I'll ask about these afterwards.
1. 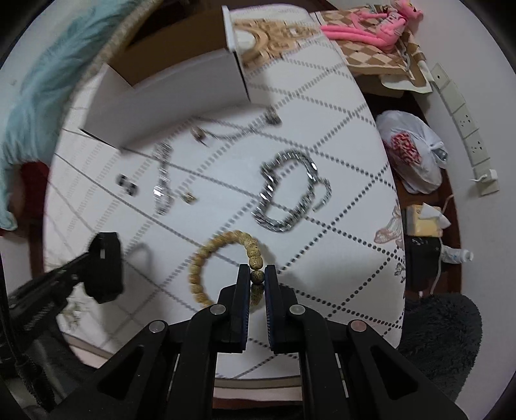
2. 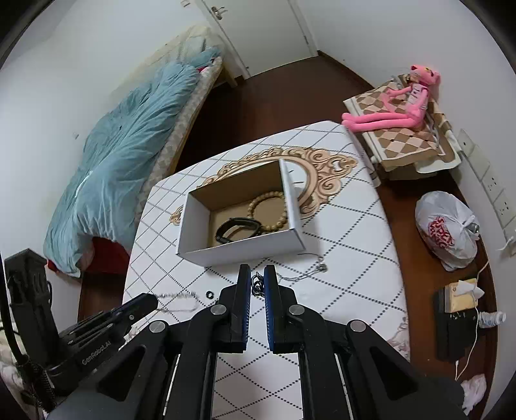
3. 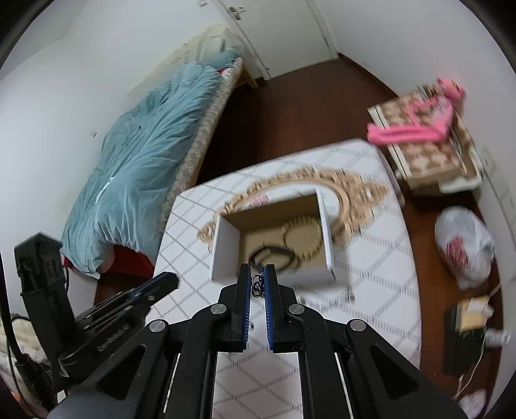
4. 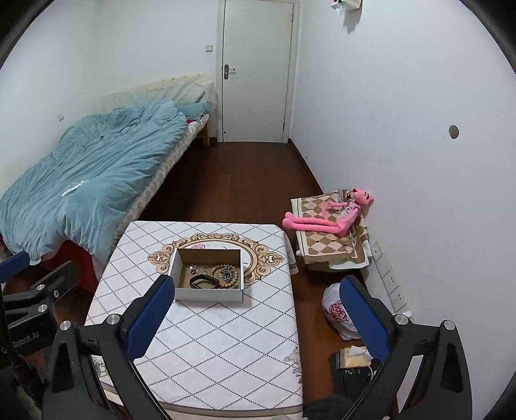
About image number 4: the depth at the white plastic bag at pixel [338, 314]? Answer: Around 28.0 inches
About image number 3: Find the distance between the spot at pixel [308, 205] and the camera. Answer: Around 12.4 inches
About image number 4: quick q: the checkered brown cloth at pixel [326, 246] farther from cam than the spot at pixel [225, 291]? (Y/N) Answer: Y
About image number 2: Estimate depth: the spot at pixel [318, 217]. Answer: Around 11.6 inches
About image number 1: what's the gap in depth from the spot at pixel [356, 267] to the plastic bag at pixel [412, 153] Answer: Around 9.8 inches
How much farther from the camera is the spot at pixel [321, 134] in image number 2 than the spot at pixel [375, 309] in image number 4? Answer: 12.0 inches
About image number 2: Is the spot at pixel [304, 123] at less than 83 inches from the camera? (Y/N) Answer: Y
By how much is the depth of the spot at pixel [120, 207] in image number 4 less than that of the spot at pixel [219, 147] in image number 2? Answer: 28.6 inches
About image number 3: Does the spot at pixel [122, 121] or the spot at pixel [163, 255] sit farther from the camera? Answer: The spot at pixel [122, 121]
